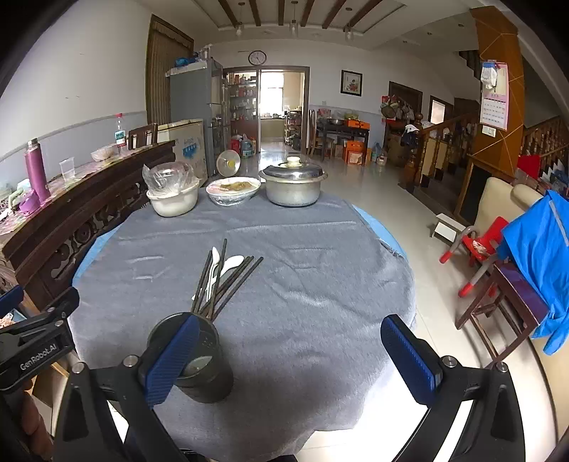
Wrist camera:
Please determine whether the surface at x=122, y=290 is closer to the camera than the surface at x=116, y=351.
nope
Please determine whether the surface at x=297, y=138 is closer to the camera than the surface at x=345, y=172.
nope
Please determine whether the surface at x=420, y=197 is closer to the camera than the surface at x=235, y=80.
yep
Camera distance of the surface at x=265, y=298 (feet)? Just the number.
1.2
